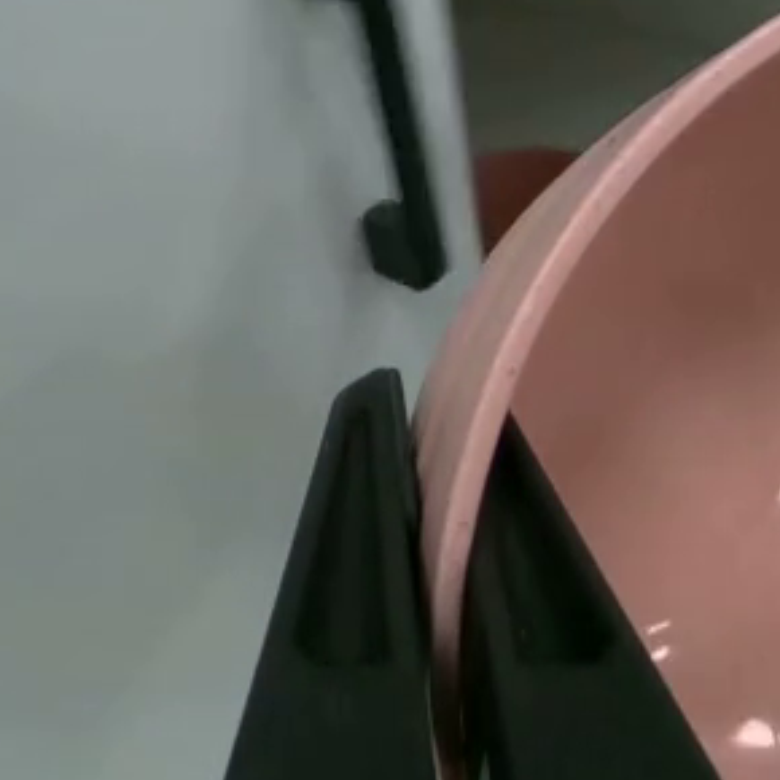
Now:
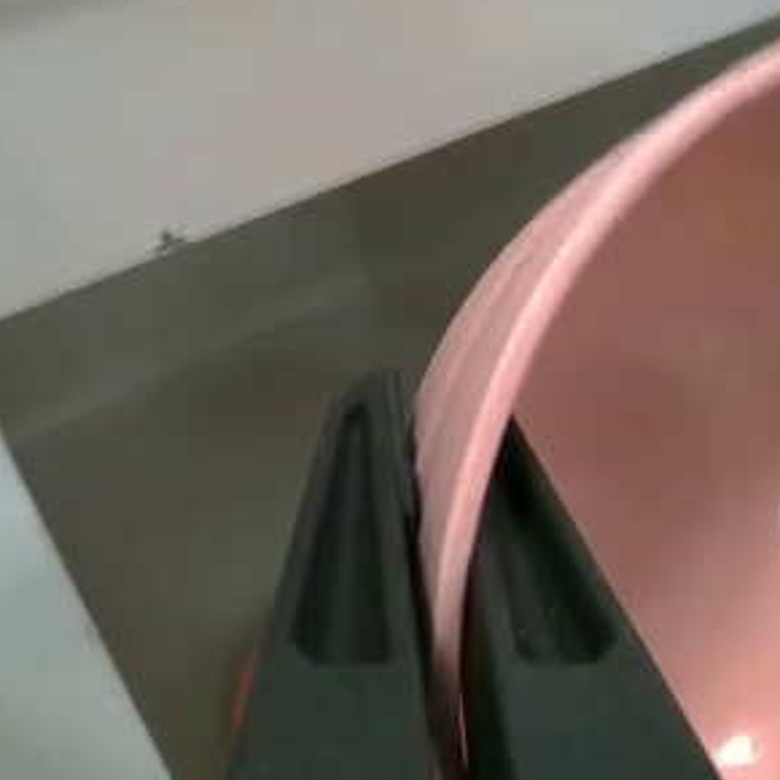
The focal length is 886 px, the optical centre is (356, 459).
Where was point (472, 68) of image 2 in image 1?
out of view
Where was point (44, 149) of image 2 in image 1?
out of view
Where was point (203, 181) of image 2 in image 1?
out of view
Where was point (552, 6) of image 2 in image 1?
out of view
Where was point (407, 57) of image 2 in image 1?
out of view
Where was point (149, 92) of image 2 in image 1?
out of view
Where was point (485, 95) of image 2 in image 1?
out of view
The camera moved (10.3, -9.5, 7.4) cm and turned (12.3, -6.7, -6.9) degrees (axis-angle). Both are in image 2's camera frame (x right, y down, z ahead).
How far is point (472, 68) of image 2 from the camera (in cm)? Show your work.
Same point in image 1: out of view, so can't triangulate
Estimated depth ≈ 17.7 cm
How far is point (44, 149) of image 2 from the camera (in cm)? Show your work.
Same point in image 1: out of view, so can't triangulate
Estimated depth ≈ 13.9 cm
